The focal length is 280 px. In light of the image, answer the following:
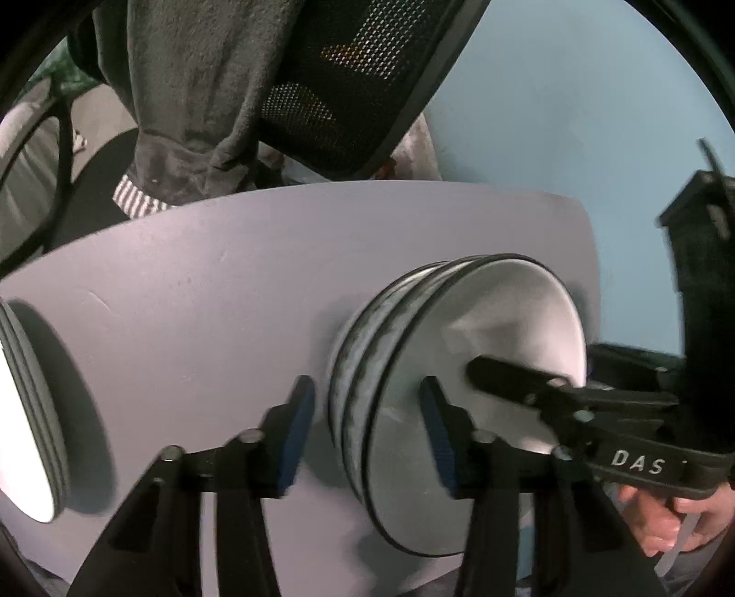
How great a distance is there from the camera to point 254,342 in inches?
5.32

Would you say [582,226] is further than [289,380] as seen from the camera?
Yes

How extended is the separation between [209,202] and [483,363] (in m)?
0.160

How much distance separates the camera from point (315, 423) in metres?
0.147

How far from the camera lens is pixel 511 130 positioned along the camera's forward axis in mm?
307

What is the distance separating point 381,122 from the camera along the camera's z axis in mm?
158

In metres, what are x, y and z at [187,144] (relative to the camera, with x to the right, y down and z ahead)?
(-0.222, -0.204, 0.251)

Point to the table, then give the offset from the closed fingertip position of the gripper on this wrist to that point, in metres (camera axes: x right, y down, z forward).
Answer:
[207,276], offset (-0.081, -0.052, -0.004)

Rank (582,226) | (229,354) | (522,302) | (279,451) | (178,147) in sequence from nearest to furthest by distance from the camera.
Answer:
(279,451), (522,302), (229,354), (582,226), (178,147)

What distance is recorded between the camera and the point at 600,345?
4.92 inches

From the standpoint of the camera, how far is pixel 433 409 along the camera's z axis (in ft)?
0.310

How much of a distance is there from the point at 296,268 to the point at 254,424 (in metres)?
0.087

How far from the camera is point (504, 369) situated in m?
0.114

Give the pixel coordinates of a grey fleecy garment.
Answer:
(193, 92)

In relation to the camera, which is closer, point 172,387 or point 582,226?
point 172,387

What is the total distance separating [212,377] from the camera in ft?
0.421

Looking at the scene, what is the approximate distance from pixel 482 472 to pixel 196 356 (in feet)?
0.446

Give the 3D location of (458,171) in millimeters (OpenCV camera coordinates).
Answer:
(165, -252, 453)
